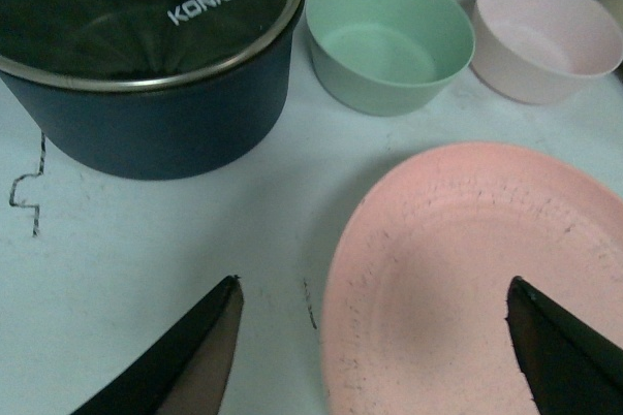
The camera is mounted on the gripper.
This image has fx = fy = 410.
Q1. The gripper needs to line up with the pink plate near (464, 248); what side-to-side move does that take (millimeters)?
A1. Right 72 mm

Q2. What advance is still needed to bring the fingertips level with the pink plate near (464, 248) (millimeters)?
A2. 117 mm

